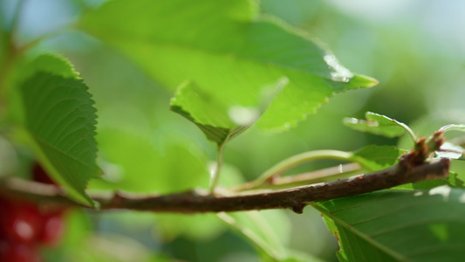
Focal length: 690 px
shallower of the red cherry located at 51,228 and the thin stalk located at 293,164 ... thin stalk
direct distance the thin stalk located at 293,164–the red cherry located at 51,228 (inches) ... 5.8
